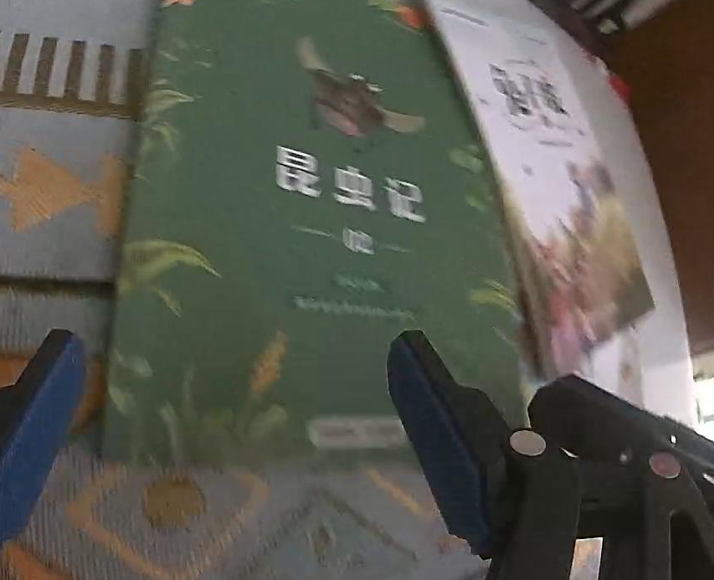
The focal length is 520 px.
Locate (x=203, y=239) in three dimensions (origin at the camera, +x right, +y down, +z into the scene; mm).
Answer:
(-46, -15, 150)

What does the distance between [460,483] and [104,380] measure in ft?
0.321

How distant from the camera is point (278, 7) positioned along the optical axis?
191 millimetres

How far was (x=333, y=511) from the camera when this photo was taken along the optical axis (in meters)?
0.163

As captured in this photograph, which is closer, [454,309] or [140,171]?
[140,171]

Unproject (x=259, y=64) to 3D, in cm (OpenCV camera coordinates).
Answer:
(-3.4, -8.4, 17.8)

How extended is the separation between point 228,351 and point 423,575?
121 mm

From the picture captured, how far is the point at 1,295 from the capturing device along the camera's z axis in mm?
113

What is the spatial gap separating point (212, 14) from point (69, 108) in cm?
7.1

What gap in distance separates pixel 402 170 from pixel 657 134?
1.459 ft

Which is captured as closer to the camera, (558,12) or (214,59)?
(214,59)

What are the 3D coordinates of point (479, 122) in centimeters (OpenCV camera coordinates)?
(6.5, -8.1, 24.7)

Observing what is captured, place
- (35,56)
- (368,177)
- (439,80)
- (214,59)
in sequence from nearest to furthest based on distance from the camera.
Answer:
(35,56) < (214,59) < (368,177) < (439,80)

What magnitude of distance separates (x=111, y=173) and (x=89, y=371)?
60 mm

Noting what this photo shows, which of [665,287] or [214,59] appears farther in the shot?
[665,287]

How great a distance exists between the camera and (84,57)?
5.49 inches

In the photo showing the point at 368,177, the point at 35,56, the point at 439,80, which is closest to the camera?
the point at 35,56

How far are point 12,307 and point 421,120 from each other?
184 millimetres

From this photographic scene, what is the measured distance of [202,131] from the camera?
0.157 m

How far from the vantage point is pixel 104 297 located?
13.2 cm

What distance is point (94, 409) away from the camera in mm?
125

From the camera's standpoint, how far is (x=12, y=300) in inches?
4.53

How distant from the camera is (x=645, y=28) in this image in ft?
1.572
